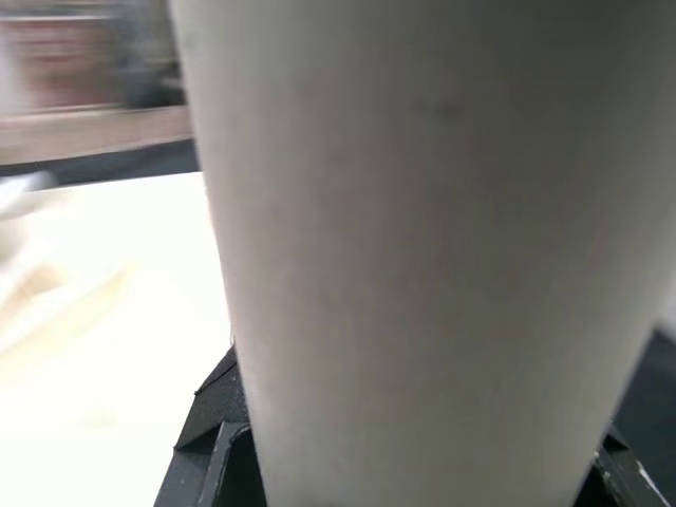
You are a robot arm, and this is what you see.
Query: how far apart the surface at (x=225, y=423) and the surface at (x=209, y=459)
Tell me briefly.
Result: Roughly 0.6 centimeters in a straight line.
Query: What's the distance to the surface at (x=225, y=423) from the camera position? Answer in a sentence.
Result: It's about 6.5 centimeters away.
Query: Find the distance between the surface at (x=209, y=459) and the camera. Answer in a sentence.
Result: It's roughly 6.1 centimeters from the lens.
Query: Of the surface at (x=64, y=398) and the surface at (x=396, y=360), which sits deeper in the scene? Answer in a sentence.
Result: The surface at (x=64, y=398) sits farther back.
